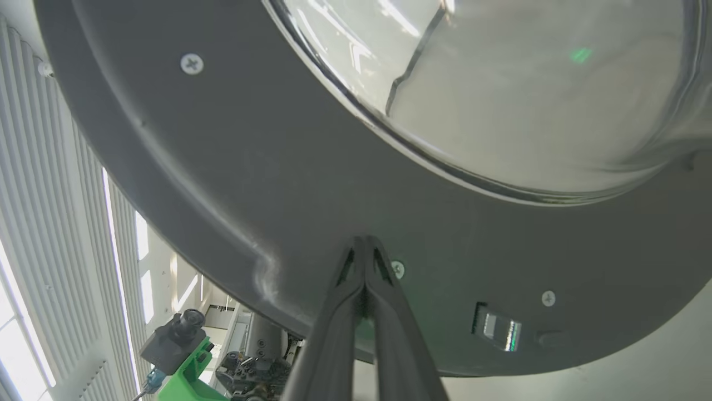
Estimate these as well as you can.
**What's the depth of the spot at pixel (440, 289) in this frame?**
approximately 4.5 in

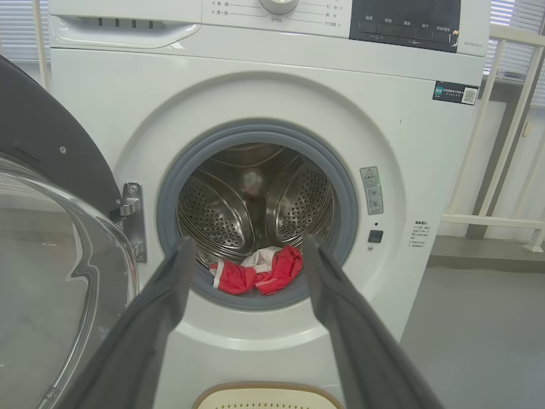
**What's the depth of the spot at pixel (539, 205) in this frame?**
approximately 55.9 in

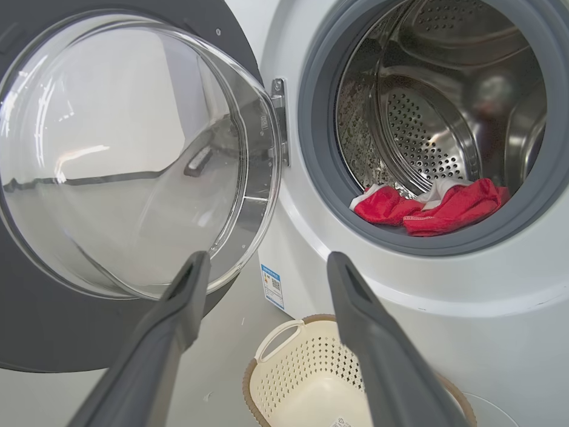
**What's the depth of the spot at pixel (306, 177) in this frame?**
approximately 19.6 in

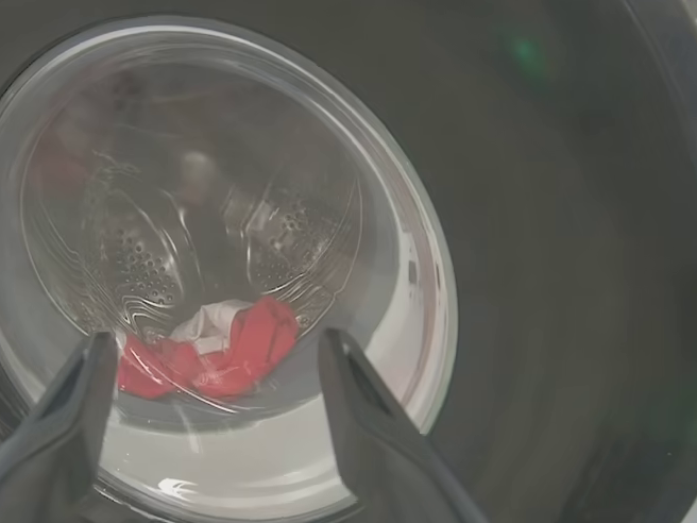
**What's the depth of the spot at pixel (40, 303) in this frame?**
approximately 14.3 in

